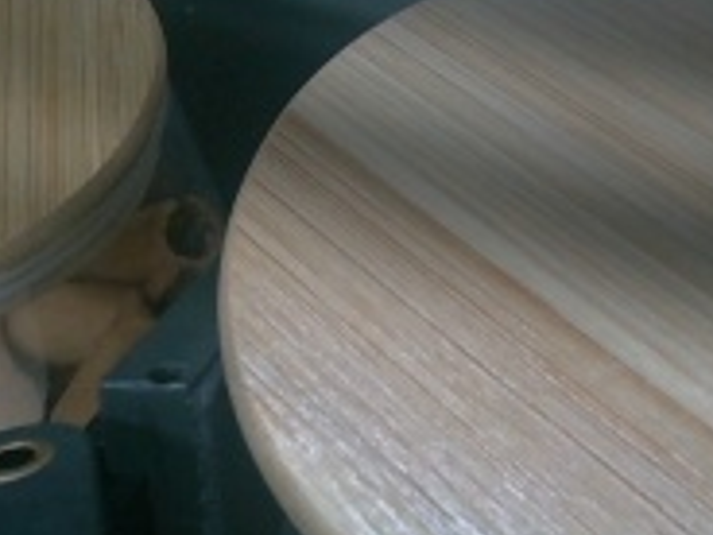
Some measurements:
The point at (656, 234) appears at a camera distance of 0.069 metres.
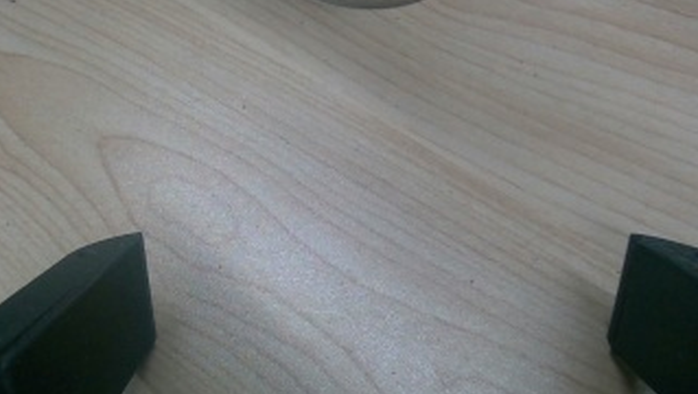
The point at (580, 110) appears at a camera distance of 0.112 metres.
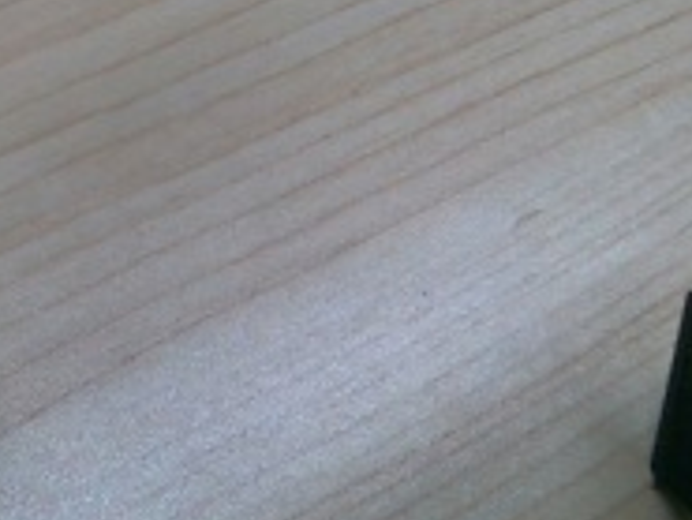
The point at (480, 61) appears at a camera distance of 0.127 metres.
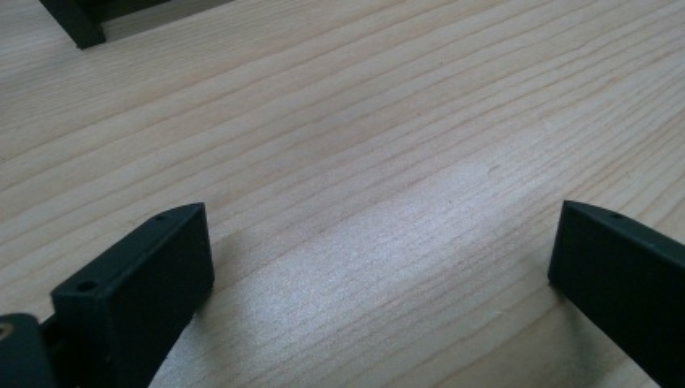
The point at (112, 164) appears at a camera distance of 0.105 metres.
